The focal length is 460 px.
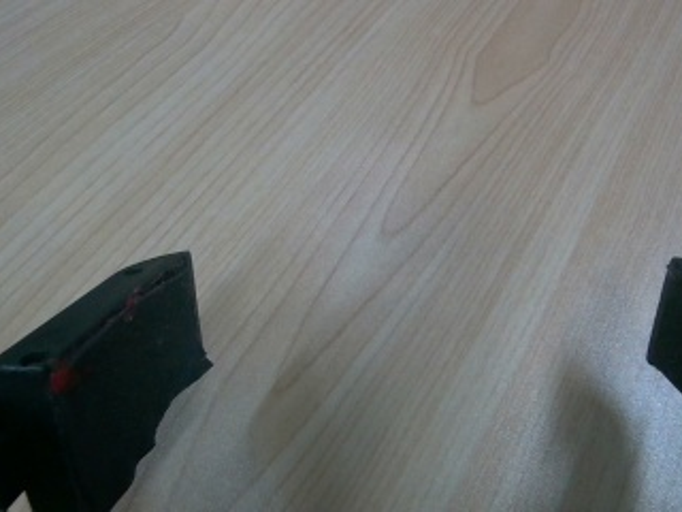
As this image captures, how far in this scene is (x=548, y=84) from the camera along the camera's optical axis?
5.94 inches

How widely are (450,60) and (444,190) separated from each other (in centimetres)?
5.9

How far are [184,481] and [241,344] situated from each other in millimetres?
33

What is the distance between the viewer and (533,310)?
113mm

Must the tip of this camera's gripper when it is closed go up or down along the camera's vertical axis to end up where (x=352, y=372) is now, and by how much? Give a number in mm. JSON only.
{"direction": "down", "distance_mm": 21}

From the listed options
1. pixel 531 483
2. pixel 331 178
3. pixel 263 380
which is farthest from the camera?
pixel 331 178

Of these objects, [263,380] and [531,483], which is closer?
[531,483]

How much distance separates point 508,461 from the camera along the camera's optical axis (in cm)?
9.7

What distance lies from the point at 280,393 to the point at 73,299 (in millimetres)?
68

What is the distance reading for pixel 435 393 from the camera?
0.352 feet

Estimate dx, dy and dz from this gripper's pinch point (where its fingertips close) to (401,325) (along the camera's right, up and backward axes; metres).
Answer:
(-0.004, -0.010, -0.005)

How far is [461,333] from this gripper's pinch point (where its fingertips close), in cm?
1.6

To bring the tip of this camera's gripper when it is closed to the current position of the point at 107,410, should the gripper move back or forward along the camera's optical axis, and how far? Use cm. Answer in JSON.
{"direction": "back", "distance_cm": 4.6}

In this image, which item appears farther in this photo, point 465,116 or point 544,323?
point 465,116

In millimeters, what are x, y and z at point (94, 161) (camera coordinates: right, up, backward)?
(-83, 32, -164)

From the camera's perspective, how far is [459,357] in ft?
0.363

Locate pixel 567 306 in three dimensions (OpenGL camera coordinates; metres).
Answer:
(0.057, -0.013, -0.112)

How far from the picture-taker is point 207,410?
11.4 centimetres

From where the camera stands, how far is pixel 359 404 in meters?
0.109

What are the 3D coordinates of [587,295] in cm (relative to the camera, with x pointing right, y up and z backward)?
(6.3, -1.0, -11.3)

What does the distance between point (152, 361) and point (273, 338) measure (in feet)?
0.152

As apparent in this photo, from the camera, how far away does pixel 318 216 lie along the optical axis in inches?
5.43

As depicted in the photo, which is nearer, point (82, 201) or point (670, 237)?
point (670, 237)

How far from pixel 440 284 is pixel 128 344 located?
76mm

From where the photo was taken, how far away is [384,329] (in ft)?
0.385

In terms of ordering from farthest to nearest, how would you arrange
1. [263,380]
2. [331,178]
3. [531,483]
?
[331,178] > [263,380] > [531,483]

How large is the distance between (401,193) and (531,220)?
0.126 ft
